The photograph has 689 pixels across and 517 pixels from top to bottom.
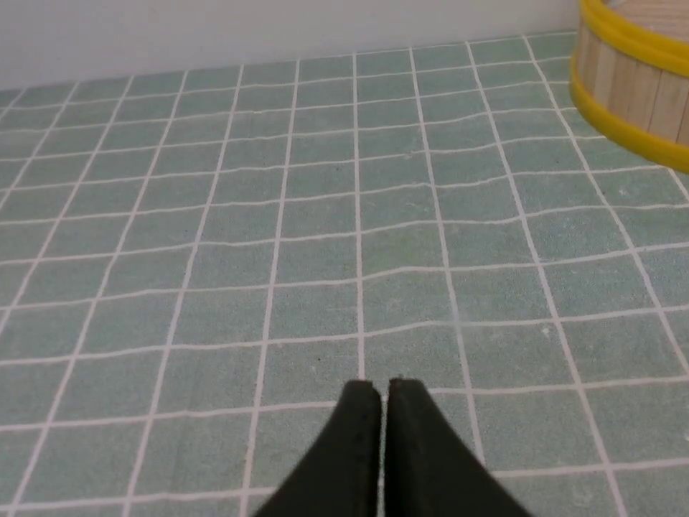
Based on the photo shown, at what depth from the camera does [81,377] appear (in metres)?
0.318

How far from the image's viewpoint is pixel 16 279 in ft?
1.246

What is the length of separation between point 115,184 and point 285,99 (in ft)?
0.485

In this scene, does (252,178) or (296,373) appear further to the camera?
(252,178)

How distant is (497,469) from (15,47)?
519 mm

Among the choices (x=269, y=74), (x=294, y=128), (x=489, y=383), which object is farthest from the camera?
(x=269, y=74)

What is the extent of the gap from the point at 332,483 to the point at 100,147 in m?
0.457

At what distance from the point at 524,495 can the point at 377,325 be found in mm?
108

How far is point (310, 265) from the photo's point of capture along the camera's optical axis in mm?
362

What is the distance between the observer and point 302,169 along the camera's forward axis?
43.7 centimetres

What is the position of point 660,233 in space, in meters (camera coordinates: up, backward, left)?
(0.013, -0.345, -0.171)

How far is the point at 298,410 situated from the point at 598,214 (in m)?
0.203

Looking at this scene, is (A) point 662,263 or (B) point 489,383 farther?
(A) point 662,263

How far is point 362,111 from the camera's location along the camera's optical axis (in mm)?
486

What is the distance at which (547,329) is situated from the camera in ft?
1.007

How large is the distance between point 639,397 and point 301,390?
0.148m

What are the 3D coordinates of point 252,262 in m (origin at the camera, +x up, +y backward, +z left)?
(-0.002, -0.369, 0.052)

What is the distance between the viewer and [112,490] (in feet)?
0.883

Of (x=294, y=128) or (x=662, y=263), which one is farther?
(x=294, y=128)

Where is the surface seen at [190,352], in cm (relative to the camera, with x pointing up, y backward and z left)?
(-4.7, -32.2, 7.6)

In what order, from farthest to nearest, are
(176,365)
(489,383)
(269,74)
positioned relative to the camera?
1. (269,74)
2. (176,365)
3. (489,383)

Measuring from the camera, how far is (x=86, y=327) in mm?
344

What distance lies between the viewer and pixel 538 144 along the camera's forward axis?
42.5 centimetres
